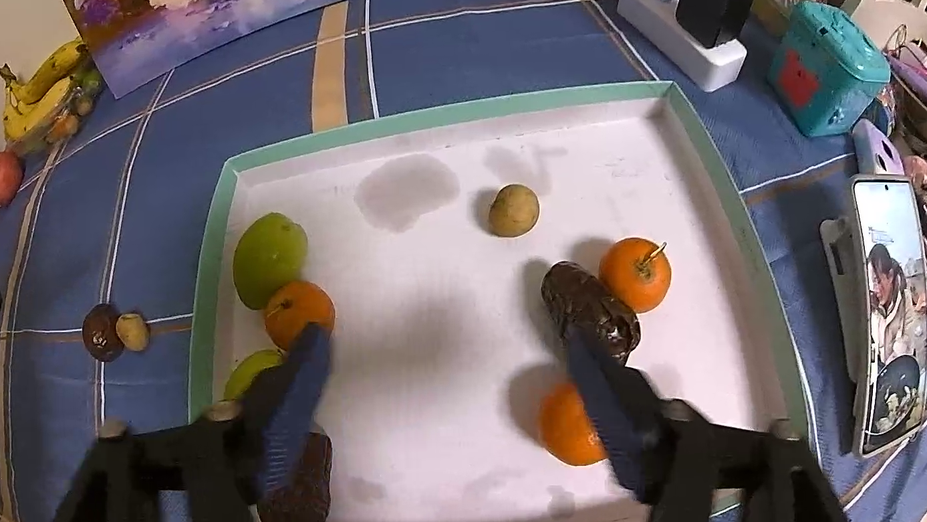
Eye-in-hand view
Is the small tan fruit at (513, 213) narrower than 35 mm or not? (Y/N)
Y
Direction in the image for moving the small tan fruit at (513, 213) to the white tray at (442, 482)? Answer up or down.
down
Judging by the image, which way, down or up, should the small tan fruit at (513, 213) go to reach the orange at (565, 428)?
down
